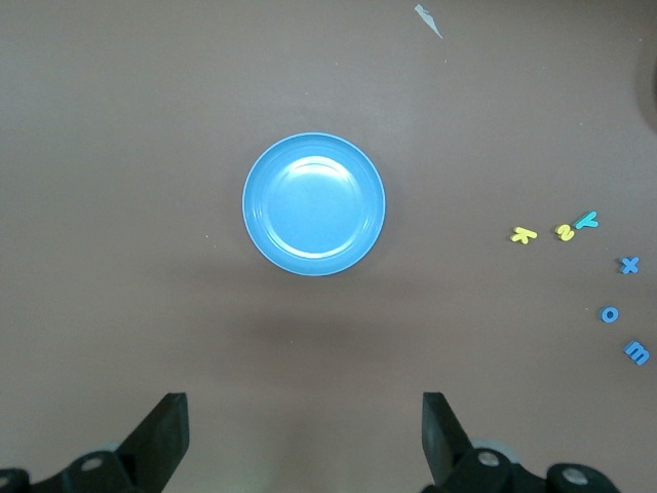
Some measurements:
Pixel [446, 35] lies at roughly 53.6 centimetres from the camera.
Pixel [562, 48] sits 54.1 centimetres from the camera.
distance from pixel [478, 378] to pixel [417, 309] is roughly 15.3 centimetres
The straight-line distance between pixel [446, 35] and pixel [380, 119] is 14.1 centimetres.
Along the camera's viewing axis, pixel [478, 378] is 62.4 centimetres out.
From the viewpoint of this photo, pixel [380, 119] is 55.4 centimetres away.
